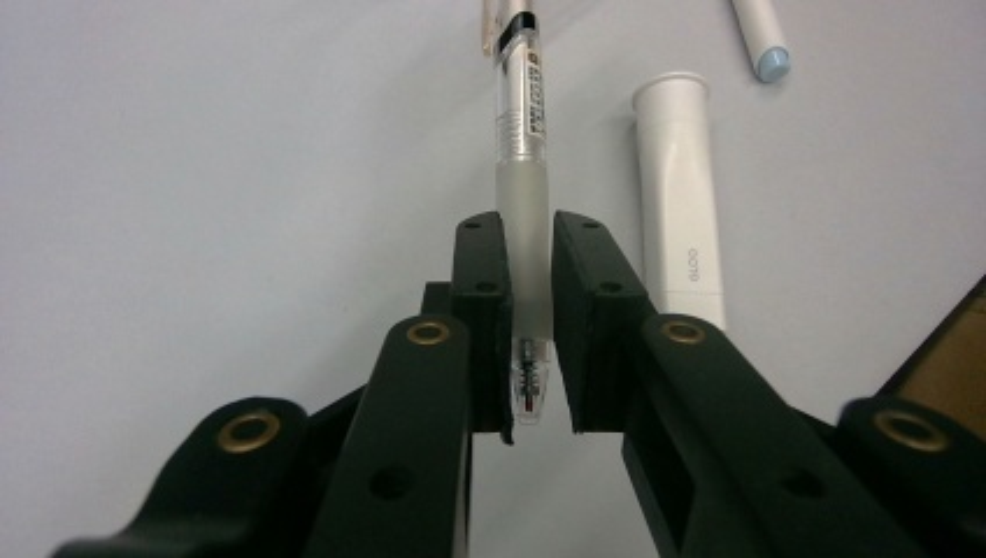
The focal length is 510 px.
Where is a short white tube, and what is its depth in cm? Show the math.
Pixel: (682, 273)
Endpoints: (641, 205), (713, 200)
Size in pixels = √((713 - 641)² + (205 - 200)²) = 72 px
Physical size ≈ 2.2 cm
Distance from the camera = focal length · physical size / size in pixels = 510 · 2.2 / 72 = 15.6 cm
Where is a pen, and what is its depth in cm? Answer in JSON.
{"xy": [512, 43], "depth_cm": 10.5}
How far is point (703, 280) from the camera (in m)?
0.153
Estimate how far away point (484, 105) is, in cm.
19.6
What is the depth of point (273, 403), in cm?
6.7
